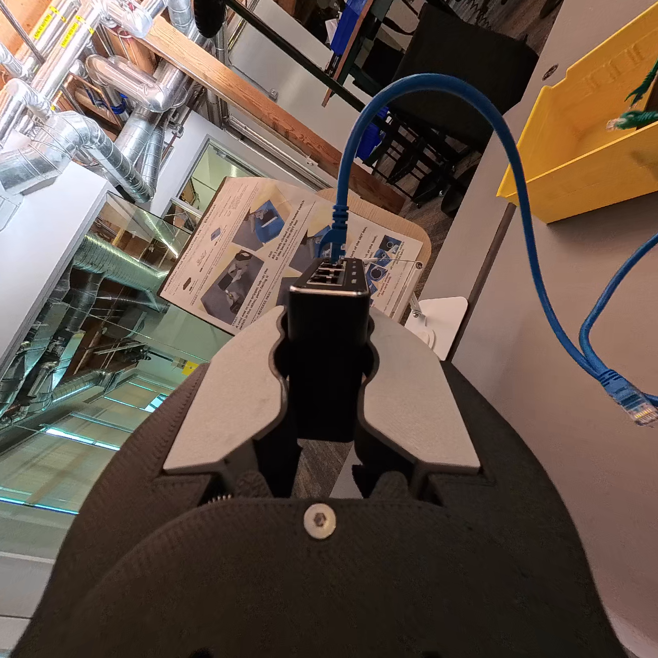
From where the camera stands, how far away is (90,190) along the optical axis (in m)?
2.193

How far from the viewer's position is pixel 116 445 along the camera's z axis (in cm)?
464.4

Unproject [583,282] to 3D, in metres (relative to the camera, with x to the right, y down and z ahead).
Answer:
(0.331, -0.060, 0.359)

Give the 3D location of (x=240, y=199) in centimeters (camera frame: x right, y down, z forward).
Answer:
(-16.8, -24.5, 52.4)

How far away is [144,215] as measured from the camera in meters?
2.502

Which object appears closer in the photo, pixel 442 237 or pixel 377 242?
pixel 377 242

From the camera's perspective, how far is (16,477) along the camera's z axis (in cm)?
322.5

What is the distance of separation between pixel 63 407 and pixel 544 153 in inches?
272.06

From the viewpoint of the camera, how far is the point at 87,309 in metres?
3.618

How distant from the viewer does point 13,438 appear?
11.998 feet

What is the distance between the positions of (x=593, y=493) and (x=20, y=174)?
314.1cm

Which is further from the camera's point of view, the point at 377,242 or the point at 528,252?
the point at 377,242

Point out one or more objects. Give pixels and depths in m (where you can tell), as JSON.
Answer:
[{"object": "blue cord", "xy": [522, 187]}, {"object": "printed instruction sheet", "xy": [263, 256], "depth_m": 0.478}, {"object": "black ethernet switch", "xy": [327, 341], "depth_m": 0.096}, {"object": "grey table", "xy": [569, 284], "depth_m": 0.373}, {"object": "white stand", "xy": [441, 320], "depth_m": 0.561}]

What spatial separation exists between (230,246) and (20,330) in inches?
106.22

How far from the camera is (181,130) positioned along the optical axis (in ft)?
11.192

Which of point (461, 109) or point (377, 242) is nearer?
point (377, 242)

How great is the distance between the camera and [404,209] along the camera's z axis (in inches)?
118.37

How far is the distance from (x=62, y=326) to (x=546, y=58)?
4.758m
